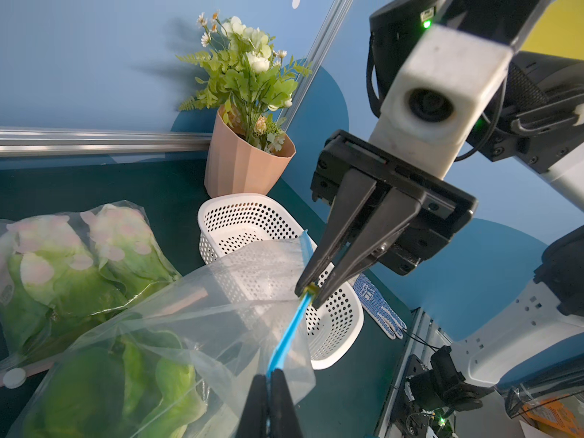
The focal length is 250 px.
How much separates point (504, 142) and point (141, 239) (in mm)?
411

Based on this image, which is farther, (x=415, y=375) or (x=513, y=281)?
(x=513, y=281)

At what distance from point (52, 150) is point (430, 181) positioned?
1.681ft

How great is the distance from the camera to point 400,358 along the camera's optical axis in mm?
585

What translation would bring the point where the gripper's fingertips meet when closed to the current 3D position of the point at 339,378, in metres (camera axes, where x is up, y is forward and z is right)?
(-0.227, 0.368, 0.099)

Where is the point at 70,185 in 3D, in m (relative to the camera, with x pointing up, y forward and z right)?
(0.056, 0.409, -0.402)

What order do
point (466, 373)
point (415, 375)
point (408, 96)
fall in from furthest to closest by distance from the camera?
1. point (415, 375)
2. point (466, 373)
3. point (408, 96)

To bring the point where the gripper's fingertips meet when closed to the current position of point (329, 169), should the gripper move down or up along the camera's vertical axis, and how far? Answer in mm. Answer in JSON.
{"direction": "up", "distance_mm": 89}

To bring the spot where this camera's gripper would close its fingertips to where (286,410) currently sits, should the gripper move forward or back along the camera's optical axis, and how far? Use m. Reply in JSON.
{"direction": "back", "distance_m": 0.021}

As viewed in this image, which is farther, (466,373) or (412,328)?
(412,328)

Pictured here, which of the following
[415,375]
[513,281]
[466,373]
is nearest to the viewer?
[466,373]

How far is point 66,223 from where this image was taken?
0.286 meters

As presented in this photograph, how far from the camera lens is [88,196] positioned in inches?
16.32

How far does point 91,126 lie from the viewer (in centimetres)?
42.5

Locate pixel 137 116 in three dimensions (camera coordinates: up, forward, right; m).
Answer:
(0.191, 0.476, -0.313)

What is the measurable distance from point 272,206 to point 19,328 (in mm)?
441

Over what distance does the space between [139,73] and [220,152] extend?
0.187m

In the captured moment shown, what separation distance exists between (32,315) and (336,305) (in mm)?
485

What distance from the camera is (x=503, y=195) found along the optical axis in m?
0.643

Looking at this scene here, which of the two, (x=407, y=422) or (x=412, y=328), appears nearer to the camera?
(x=407, y=422)

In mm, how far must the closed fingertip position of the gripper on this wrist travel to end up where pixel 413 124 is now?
118

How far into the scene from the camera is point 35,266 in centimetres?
23.3

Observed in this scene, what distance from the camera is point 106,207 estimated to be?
34.6 cm

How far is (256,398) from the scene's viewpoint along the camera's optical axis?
7.2 centimetres

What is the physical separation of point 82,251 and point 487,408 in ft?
3.036

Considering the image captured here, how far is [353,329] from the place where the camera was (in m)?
0.444

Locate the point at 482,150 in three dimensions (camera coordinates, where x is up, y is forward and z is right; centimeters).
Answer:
(5.3, 23.2, 16.0)
